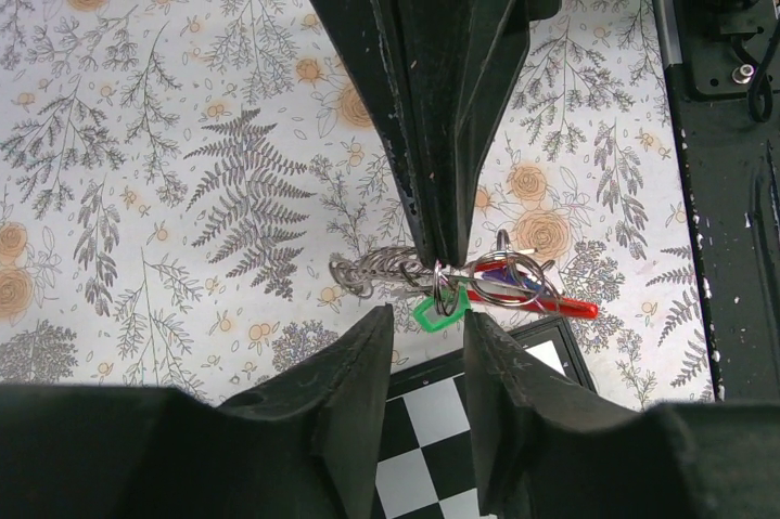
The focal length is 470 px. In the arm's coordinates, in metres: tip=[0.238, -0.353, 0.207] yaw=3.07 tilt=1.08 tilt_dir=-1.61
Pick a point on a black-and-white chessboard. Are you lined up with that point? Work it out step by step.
Black-and-white chessboard: at (426, 487)
Spot straight below the gripper: (441, 343)
Gap right in the image ~ -0.009 m
Gap up in the image ~ -0.093 m
Image right, in the arm's axes = (cos(yaw), sin(yaw)) = (cos(3.07), sin(3.07)) = (-0.997, 0.072)
Image up, in the arm's axes = (-sin(yaw), cos(yaw)) = (-0.072, -0.997)
Move = gap right * image right + gap up * image up = -0.009 * (-0.997, 0.072) + (-0.093) * (-0.072, -0.997) = (0.016, 0.092) m
New position = tip + move = (0.238, -0.353) + (0.016, 0.092) = (0.254, -0.261) m
Length of the move = sqrt(0.016**2 + 0.092**2) = 0.093 m
Lined up (within 0.02 m)? 0.093 >= 0.02, so no
